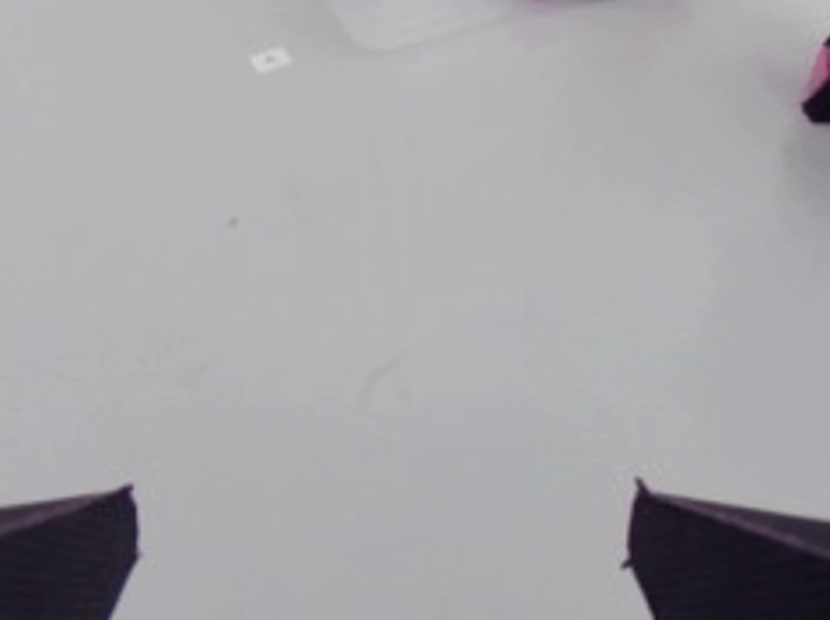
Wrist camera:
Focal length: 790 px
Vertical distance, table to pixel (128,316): 0.0 in
